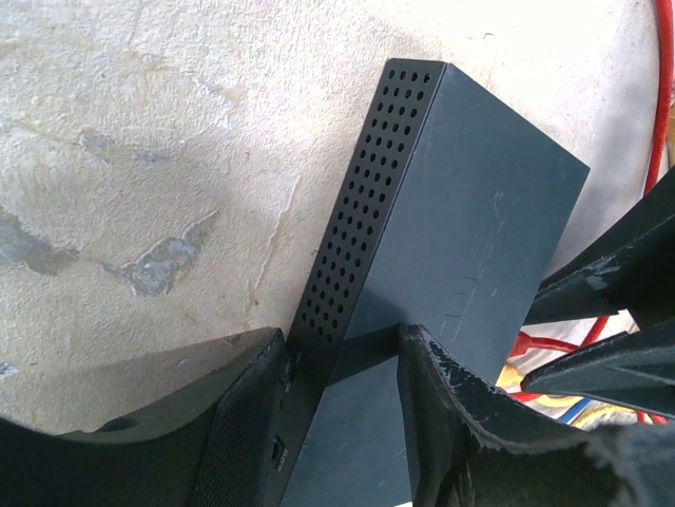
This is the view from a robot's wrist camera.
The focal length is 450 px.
Let me know the depth of pixel [517, 453].
[1] 2 centimeters
[2] 4 centimeters

2

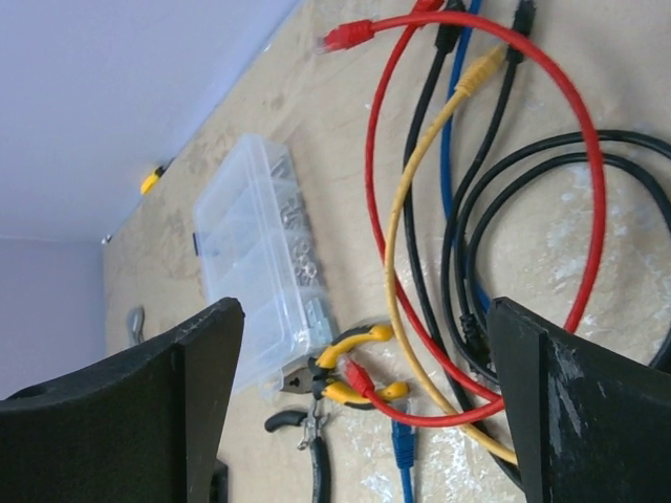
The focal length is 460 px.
Let me know the depth of pixel [456, 265].
[1] 15 centimeters
[2] 45 centimeters
[3] 26 centimeters
[4] 78 centimeters

3

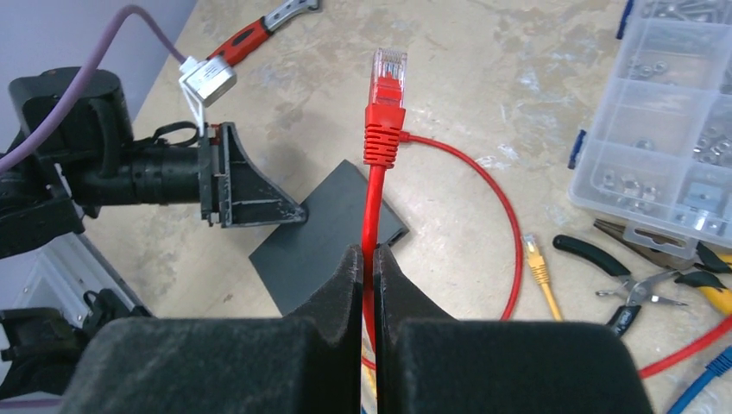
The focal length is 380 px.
Let me know the depth of pixel [382, 167].
[1] 14 centimeters
[2] 22 centimeters

1

